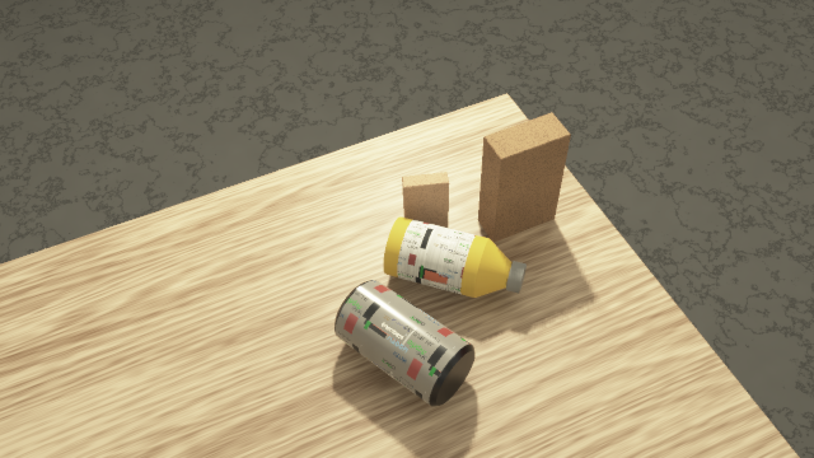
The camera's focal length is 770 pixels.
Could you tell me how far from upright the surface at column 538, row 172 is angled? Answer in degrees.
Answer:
0
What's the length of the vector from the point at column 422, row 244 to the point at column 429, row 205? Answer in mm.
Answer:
58
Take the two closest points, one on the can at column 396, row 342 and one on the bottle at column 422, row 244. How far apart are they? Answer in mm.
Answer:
23
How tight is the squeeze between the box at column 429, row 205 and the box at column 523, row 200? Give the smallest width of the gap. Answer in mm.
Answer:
35
